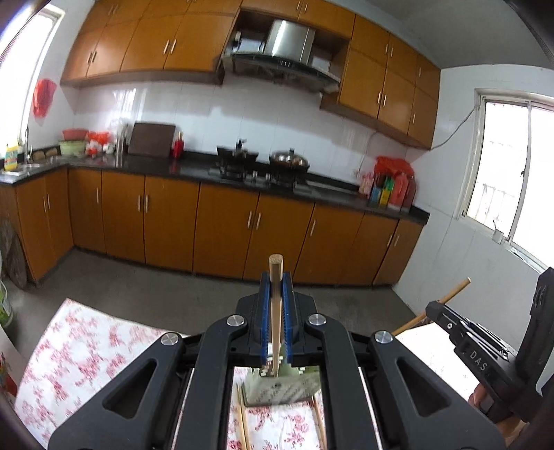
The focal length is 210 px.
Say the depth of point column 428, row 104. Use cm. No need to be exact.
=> Roughly 144 centimetres
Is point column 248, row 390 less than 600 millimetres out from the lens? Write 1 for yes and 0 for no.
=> 1
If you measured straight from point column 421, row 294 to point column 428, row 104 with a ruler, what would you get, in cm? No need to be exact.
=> Roughly 183 centimetres
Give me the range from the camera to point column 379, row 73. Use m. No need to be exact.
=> Roughly 1.29 metres
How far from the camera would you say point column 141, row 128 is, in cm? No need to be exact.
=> Roughly 143 centimetres
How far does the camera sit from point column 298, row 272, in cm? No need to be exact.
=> Roughly 161 centimetres
